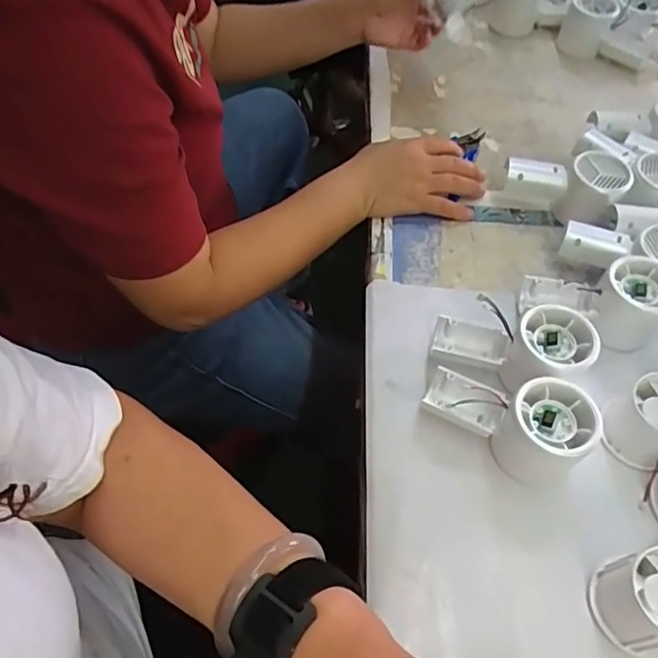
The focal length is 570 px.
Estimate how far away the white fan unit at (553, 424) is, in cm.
40.1
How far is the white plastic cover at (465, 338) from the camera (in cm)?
45.3
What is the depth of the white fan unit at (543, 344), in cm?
43.5
